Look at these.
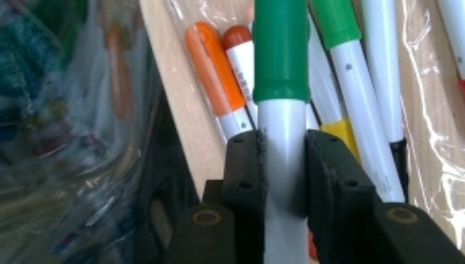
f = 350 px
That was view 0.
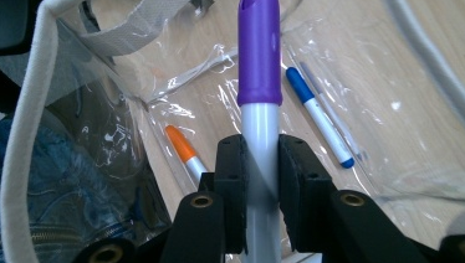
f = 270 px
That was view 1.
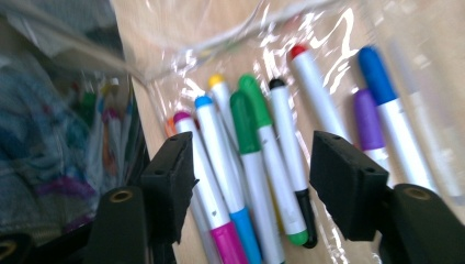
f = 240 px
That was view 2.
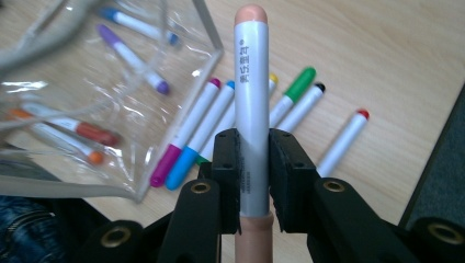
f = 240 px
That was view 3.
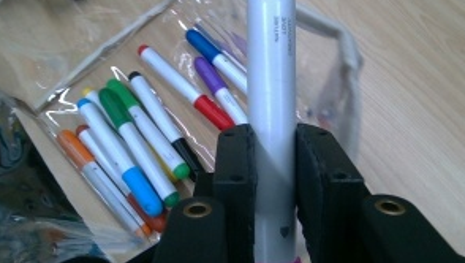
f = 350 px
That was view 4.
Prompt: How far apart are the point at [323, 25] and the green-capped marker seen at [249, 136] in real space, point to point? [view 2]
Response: Approx. 117 millimeters

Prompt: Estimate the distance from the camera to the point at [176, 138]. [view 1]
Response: Approx. 304 millimeters

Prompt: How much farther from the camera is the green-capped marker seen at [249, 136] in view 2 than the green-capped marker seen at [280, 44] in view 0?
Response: 70 millimeters

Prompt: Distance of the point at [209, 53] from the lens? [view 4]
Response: Approx. 357 millimeters

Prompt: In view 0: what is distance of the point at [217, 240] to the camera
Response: Approx. 64 millimeters

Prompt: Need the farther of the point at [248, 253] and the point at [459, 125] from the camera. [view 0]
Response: The point at [459, 125]

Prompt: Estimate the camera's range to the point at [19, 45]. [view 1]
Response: Approx. 314 millimeters

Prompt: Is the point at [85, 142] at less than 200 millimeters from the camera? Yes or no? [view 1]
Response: No

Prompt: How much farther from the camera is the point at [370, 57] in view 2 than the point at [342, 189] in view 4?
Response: 112 millimeters

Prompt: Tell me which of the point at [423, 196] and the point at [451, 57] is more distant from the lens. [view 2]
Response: The point at [451, 57]

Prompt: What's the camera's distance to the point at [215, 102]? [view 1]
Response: Approx. 327 millimeters

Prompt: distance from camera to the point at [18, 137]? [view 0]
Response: Approx. 217 millimeters

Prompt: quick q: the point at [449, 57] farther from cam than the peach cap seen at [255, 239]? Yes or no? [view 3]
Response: Yes

